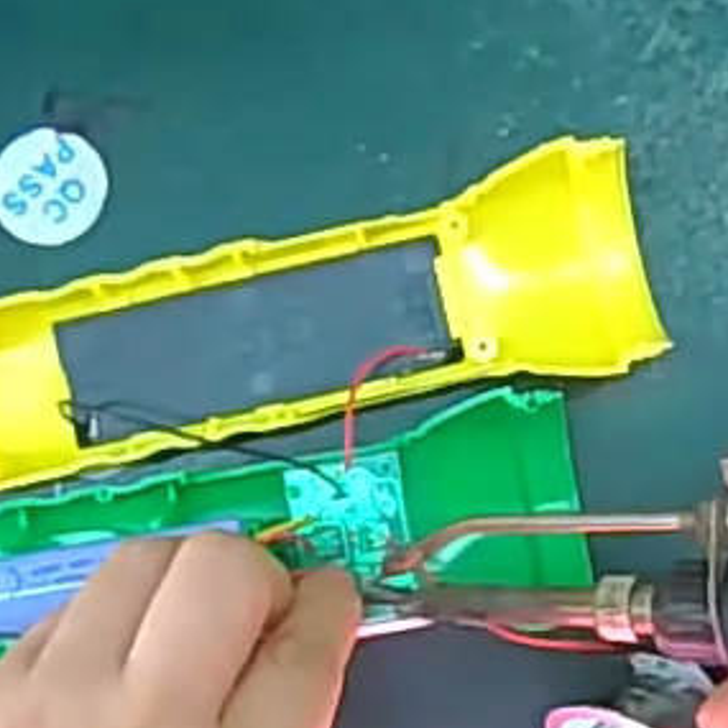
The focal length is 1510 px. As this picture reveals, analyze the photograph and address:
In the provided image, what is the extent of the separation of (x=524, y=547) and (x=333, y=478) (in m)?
0.051

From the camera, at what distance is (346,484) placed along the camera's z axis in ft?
1.094

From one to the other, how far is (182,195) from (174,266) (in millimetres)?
28

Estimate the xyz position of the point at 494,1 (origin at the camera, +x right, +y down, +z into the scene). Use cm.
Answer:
(3.2, -8.8, 36.9)

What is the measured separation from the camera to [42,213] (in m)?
0.368

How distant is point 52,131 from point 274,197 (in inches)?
2.21

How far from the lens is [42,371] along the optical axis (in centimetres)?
35.8

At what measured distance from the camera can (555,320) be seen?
1.134 feet

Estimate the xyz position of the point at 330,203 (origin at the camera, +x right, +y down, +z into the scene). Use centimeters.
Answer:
(-0.8, -3.9, 36.7)

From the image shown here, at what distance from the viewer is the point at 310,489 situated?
1.098ft

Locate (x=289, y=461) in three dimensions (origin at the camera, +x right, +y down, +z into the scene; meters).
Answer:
(-0.016, 0.022, 0.336)

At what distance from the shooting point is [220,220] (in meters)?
0.368

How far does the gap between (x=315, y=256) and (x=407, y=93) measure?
0.161ft

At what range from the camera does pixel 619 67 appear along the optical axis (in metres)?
0.365

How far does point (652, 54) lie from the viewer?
36.6 cm

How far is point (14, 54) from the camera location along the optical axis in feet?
1.224
